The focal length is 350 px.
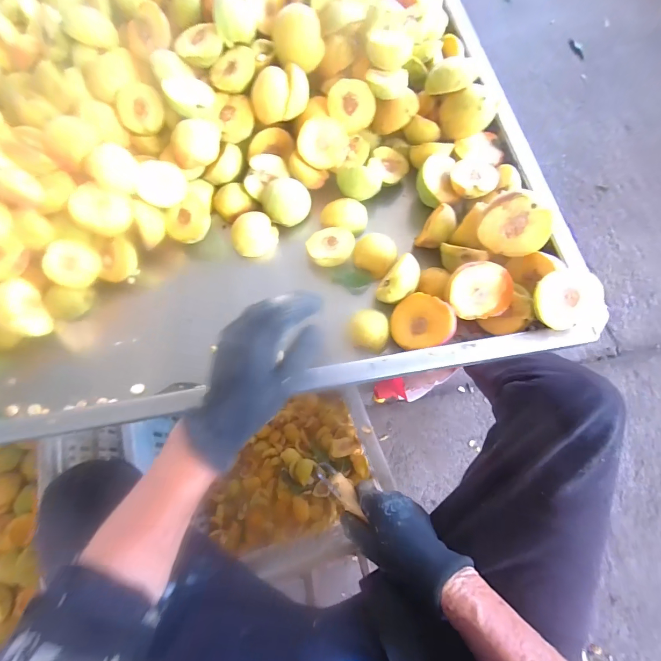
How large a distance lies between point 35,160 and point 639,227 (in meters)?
1.333

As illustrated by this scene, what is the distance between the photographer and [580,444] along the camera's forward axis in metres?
0.351

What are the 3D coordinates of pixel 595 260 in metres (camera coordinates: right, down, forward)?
(0.704, -0.184, 0.921)

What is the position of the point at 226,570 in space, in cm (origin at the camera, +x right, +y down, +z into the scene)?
(-11.6, 26.9, 39.0)

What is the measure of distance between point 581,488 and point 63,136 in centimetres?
71.5

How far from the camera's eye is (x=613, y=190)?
3.367ft

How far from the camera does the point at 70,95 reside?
45.1cm

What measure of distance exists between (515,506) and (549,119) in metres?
1.250

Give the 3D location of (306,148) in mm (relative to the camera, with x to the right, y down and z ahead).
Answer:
(-32, -239, 456)

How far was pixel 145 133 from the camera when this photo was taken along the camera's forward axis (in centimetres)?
47.4

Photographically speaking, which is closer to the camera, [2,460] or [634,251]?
[2,460]

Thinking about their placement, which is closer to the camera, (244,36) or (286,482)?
(244,36)

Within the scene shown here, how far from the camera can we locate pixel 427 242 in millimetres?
437

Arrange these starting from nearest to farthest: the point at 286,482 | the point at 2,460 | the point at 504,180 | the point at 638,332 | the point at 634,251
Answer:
the point at 504,180
the point at 286,482
the point at 2,460
the point at 638,332
the point at 634,251

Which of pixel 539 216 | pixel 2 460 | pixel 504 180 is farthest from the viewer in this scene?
pixel 2 460

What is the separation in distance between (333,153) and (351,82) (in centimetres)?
8.6

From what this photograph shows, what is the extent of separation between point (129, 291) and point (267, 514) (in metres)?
0.427

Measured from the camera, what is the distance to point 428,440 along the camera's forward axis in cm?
76.1

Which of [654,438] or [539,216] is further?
[654,438]

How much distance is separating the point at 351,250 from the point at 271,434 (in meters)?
0.412

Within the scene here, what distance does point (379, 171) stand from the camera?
0.466 meters

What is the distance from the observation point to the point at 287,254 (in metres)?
0.501

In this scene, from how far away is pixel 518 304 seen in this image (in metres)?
0.382
